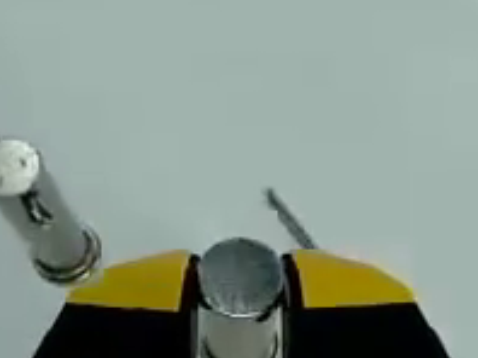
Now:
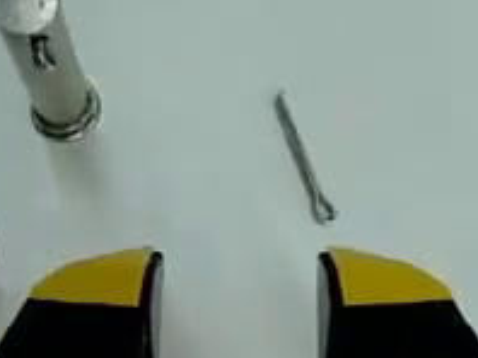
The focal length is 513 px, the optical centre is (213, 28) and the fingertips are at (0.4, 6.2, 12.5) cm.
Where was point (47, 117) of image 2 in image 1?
[51, 264]
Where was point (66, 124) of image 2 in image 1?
[71, 268]
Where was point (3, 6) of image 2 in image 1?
out of view
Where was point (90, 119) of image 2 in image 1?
[94, 258]
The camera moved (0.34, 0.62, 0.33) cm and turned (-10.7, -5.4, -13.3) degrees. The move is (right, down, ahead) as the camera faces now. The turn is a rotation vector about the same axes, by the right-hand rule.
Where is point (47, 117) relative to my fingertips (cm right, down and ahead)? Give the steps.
Same point in image 1: (51, 264)
Lens distortion: too large to triangulate
Depth ≈ 16.8 cm
Right of the camera ≈ -5.7 cm
Down from the camera ≈ 3.1 cm
From the fingertips = (right, down, depth) - fingertips = (-5.7, 3.1, 16.8) - (0.4, 6.2, 12.5) = (-6.1, -3.1, 4.3) cm
Would closing now pinch that exact spot? no
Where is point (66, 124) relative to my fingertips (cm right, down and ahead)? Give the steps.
Same point in image 1: (71, 268)
Lens distortion: too large to triangulate
Depth ≈ 17.2 cm
Right of the camera ≈ -5.1 cm
Down from the camera ≈ 3.4 cm
From the fingertips = (right, down, depth) - fingertips = (-5.1, 3.4, 17.2) - (0.4, 6.2, 12.5) = (-5.5, -2.8, 4.7) cm
Would closing now pinch that exact spot? no
